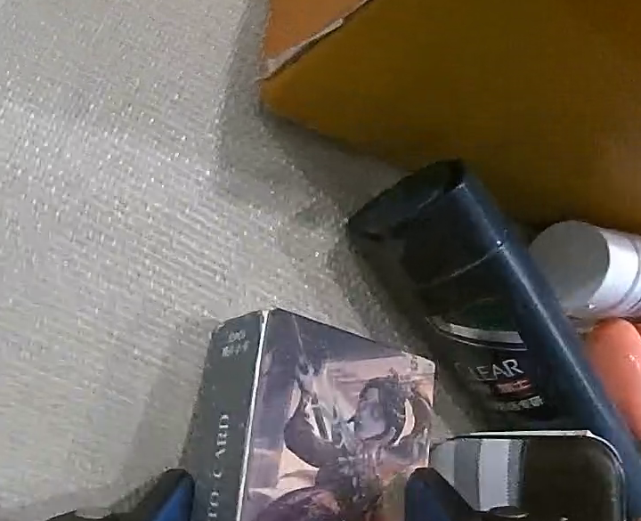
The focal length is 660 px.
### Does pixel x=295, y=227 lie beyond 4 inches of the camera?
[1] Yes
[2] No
[1] Yes

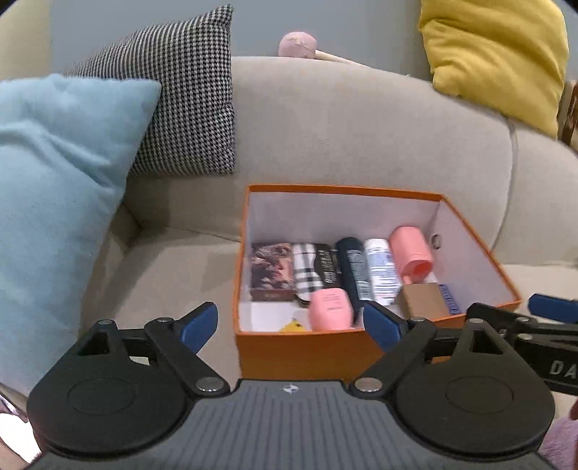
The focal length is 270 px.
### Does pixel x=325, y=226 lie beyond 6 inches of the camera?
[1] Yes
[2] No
[1] Yes

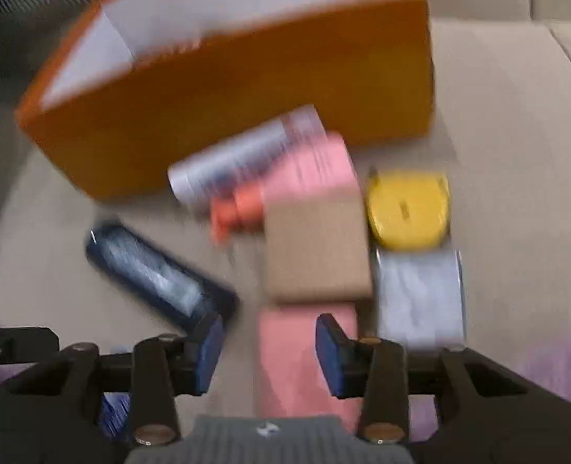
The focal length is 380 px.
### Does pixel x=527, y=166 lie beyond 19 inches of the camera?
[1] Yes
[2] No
[2] No

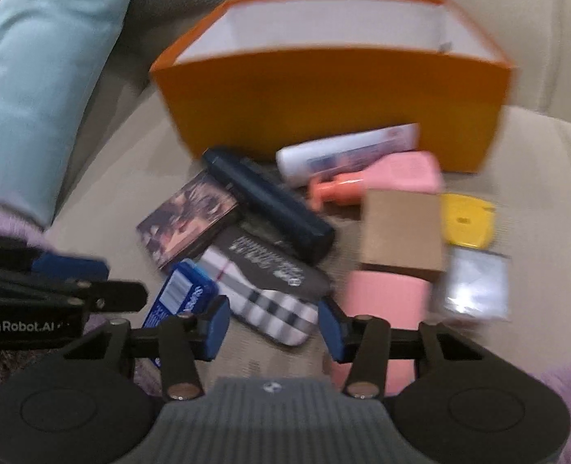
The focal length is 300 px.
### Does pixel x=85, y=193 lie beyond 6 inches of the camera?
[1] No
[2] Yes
[2] Yes

